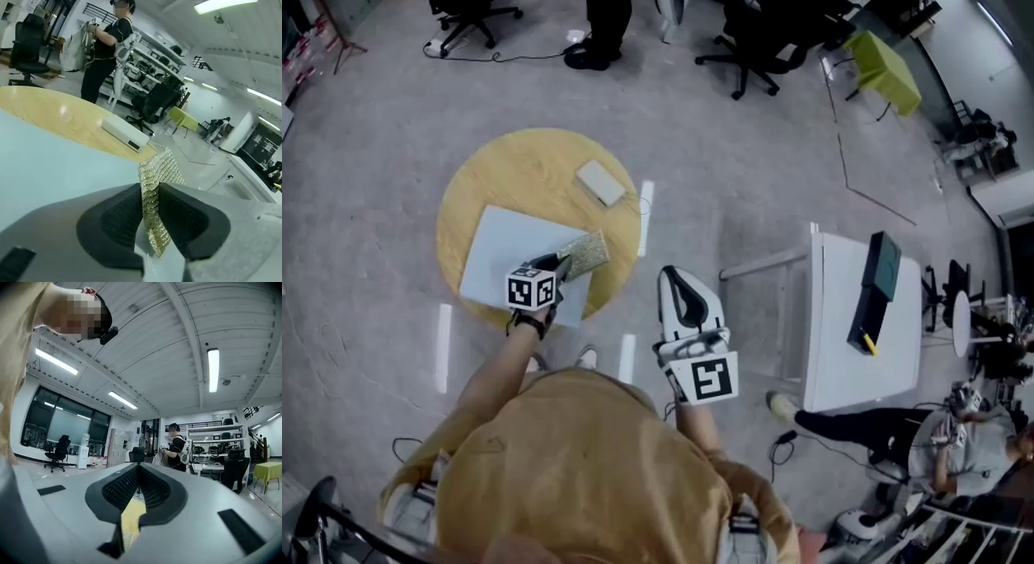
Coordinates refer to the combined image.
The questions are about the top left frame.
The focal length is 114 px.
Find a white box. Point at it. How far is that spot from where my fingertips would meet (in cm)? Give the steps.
Where the fingertips would meet: pixel (159, 178), depth ≈ 11.0 cm
White box: pixel (127, 133), depth ≈ 30.9 cm
Ahead = object depth - fingertip depth = 30.9 - 11.0 = 19.9 cm
Right of the fingertips ≈ -7.6 cm
Down from the fingertips ≈ -3.5 cm
Distance = √(ahead² + right² + down²) = √(19.9² + (-7.6)² + (-3.5)²) = 21.6 cm
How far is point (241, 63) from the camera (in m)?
2.641
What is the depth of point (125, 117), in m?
2.479
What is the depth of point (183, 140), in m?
3.249
